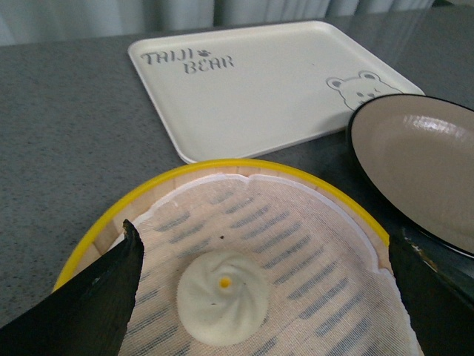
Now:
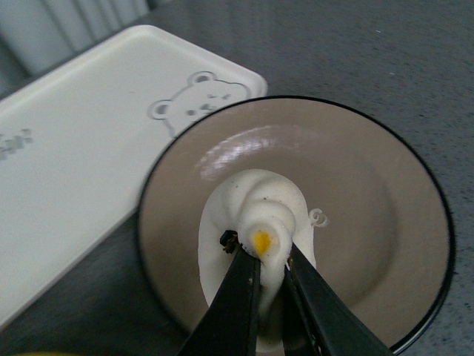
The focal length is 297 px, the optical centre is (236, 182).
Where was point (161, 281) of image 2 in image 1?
[367, 171]
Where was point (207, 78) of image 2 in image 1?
[373, 78]
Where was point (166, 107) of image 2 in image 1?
[340, 83]
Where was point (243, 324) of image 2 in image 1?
on the gripper
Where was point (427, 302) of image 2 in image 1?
out of view
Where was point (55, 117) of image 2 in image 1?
[252, 58]
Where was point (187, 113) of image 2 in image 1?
[357, 93]
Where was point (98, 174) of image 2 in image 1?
[287, 105]
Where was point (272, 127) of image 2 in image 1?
[441, 121]
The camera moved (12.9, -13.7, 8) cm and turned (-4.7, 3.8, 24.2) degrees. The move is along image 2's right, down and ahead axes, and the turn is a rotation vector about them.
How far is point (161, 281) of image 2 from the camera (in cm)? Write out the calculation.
Same point in image 1: (367, 171)
Lens distortion: small
Without the rotation = (367, 171) rotated by (4.7, -3.8, -24.2) degrees = (326, 100)
Shift in y = 100 − 281 = -181 px
Pixels from centre = 100 − 182 = -82 px
Depth = (focal length × move down − pixels from centre × move ahead) / shift = (297 × (-13.7) − (-82) × 8) / (-181) = (-4068.9 − (-656)) / (-181) = -3412.9 / (-181) = 18.9 cm
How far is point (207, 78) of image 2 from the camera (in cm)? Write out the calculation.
Same point in image 1: (373, 78)
Lens distortion: small
Without the rotation = (373, 78) rotated by (4.7, -3.8, -24.2) degrees = (295, 9)
Shift in x = 295 − 207 = 88 px
Pixels from centre = 295 − 236 = 59 px
Depth = (focal length × move right − pixels from centre × move ahead) / shift = (297 × 12.9 − 59 × 8) / 88 = (3831.3 − 472) / 88 = 3359.3 / 88 = 38.2 cm
